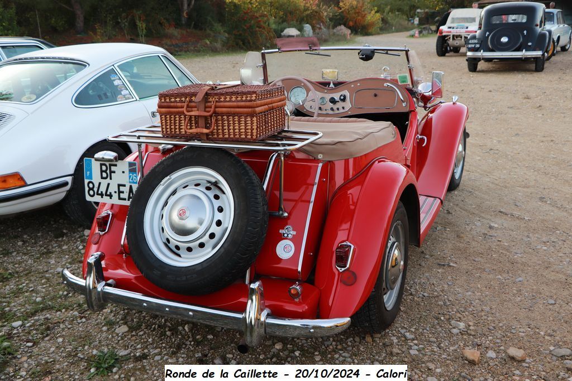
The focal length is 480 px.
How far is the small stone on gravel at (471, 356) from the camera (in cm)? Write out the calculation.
Endpoints: (462, 354), (480, 354)
Actual span ≈ 9.7 cm
Span in pixels = 480 − 462 = 18 px
Depth = focal length × actual span ÷ span in pixels = 480 × 9.7 ÷ 18 = 258.7 cm
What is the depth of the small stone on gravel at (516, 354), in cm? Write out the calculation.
Endpoints: (506, 351), (526, 357)
Actual span ≈ 11.3 cm
Span in pixels = √((526 − 506)² + (357 − 351)²) = 21 px
Depth = focal length × actual span ÷ span in pixels = 480 × 11.3 ÷ 21 = 258.3 cm
